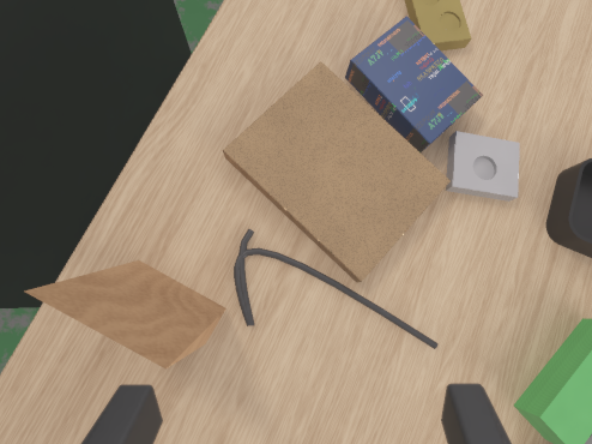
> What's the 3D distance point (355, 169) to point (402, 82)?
~10 cm
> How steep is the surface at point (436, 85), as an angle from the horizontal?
~0°
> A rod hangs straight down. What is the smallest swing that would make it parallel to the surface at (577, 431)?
~90°
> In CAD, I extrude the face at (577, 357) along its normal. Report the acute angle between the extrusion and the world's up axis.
~89°
